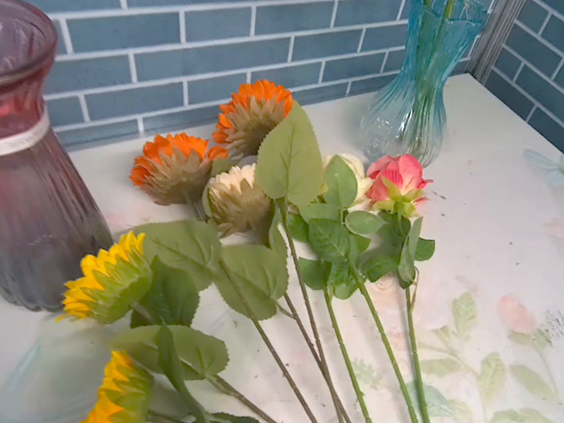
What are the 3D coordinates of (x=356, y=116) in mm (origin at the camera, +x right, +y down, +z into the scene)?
(114, -131, 653)

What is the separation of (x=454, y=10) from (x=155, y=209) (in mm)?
373

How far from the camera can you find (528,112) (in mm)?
748

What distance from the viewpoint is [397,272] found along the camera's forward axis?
1.396 feet

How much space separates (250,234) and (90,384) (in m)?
0.201

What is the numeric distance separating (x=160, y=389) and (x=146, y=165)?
202 mm

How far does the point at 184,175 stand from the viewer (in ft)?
1.469

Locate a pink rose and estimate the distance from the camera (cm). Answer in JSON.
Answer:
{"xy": [399, 177], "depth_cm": 49.2}

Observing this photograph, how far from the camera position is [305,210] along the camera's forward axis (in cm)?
44.3

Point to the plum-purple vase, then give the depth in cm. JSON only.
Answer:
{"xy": [12, 188], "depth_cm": 31.3}

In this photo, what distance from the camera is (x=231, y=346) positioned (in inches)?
15.15

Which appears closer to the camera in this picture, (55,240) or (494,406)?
(55,240)

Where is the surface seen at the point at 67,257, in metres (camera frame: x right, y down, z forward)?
(-0.175, 0.037, 0.362)

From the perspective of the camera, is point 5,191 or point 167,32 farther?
point 167,32

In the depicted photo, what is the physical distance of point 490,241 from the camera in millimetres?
515

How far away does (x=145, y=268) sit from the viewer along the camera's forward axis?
14.87 inches

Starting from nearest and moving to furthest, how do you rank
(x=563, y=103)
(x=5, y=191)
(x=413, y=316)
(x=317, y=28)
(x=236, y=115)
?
1. (x=5, y=191)
2. (x=413, y=316)
3. (x=236, y=115)
4. (x=317, y=28)
5. (x=563, y=103)

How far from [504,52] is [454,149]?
0.259 meters

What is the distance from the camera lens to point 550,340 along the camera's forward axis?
16.94 inches
